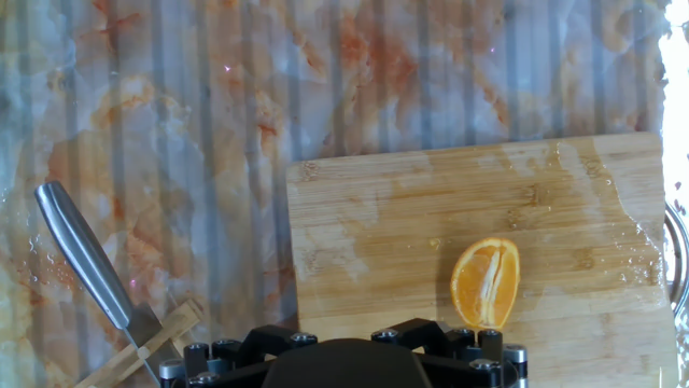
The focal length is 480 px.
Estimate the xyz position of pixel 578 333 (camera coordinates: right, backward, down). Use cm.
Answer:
(20.5, -43.6, 11.8)

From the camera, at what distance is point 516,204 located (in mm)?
434

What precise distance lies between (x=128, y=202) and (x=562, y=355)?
41.3 centimetres

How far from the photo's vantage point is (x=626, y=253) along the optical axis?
437 mm

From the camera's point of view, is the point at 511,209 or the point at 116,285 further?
the point at 511,209

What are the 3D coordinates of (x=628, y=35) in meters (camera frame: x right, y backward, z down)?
(0.258, -0.451, -0.153)

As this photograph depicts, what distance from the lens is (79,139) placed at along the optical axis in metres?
0.440

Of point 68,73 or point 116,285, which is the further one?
point 68,73

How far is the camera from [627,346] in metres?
0.437

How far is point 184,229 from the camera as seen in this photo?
0.445 m

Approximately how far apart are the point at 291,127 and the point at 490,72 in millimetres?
190

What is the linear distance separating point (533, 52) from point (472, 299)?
0.232 metres

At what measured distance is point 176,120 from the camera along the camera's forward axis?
443mm

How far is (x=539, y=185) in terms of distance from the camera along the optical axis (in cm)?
43.4

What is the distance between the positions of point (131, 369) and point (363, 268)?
0.744 feet

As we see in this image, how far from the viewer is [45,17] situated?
17.25 inches

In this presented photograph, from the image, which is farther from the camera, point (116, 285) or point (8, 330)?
point (8, 330)

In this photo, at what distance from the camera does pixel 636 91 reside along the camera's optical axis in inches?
17.79

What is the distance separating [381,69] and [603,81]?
205 mm

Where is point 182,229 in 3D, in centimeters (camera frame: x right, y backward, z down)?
(-15.2, -44.5, 2.6)

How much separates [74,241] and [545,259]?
0.379m
